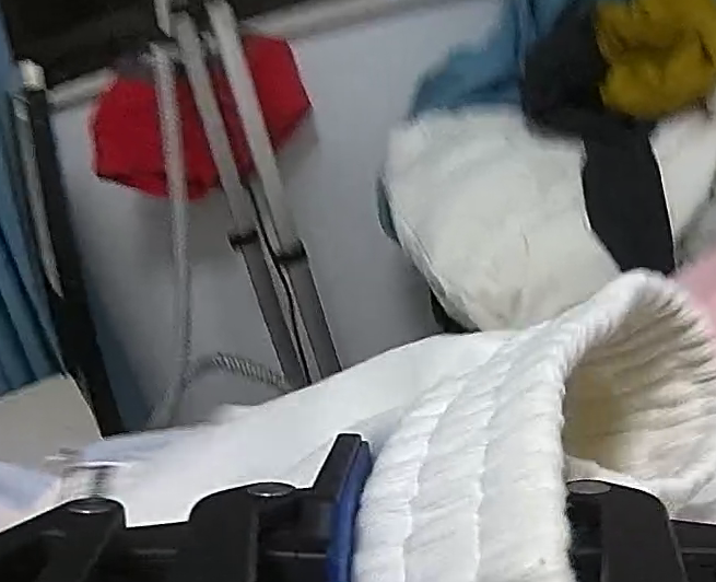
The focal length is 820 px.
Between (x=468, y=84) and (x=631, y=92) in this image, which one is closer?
(x=631, y=92)

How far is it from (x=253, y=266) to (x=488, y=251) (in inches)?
24.86

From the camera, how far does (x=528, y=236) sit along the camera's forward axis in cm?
101.4

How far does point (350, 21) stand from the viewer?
4.912 ft

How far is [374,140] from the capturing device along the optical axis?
157.9cm

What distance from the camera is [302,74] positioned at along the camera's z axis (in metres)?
1.54

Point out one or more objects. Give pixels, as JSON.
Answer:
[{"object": "white knitted sweater", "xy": [509, 460]}]

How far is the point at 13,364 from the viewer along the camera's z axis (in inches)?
66.77

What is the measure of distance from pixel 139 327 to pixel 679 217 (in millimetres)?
1149

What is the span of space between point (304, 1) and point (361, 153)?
0.32m

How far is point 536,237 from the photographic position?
3.310 ft

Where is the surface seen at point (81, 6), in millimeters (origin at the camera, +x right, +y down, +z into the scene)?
(-611, -608, 1643)

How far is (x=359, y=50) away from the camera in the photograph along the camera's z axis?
1.52 metres

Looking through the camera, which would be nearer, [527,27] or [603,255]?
[603,255]

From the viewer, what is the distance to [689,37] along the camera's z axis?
1.07m

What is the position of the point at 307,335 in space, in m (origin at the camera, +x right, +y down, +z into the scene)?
(-0.086, 0.076, 1.403)

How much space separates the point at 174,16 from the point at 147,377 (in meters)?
0.80

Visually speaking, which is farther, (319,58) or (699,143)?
(319,58)
